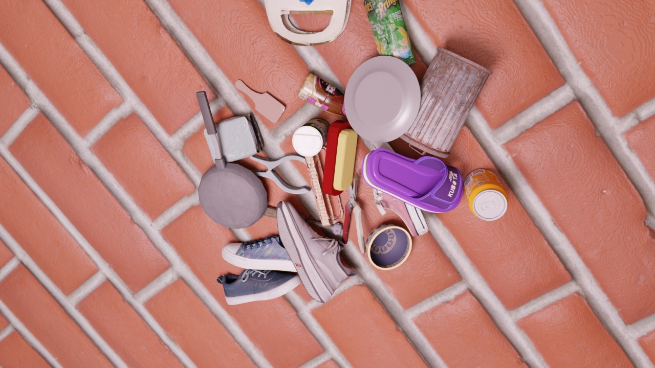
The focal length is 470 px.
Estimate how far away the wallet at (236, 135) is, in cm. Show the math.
Edges: (208, 147), (259, 130)
Real span across the view: about 13.0 cm
Apparent span = sqrt((259 - 208)^2 + (147 - 130)^2) = 54 px
Depth = focal length * real span / apparent span = 470 * 13.0 / 54 = 113.1 cm
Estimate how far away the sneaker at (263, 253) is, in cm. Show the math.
Edges: (221, 252), (289, 256)
Real span across the view: about 17.3 cm
Apparent span = sqrt((289 - 221)^2 + (256 - 252)^2) = 68 px
Depth = focal length * real span / apparent span = 470 * 17.3 / 68 = 119.6 cm
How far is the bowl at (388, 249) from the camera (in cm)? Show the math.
Edges: (365, 246), (412, 246)
Real span across the view: about 11.2 cm
Apparent span = 412 - 365 = 47 px
Depth = focal length * real span / apparent span = 470 * 11.2 / 47 = 112.0 cm
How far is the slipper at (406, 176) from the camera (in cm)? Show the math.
Edges: (362, 167), (462, 192)
Real span across the view: about 21.7 cm
Apparent span = sqrt((462 - 362)^2 + (192 - 167)^2) = 103 px
Depth = focal length * real span / apparent span = 470 * 21.7 / 103 = 99.0 cm
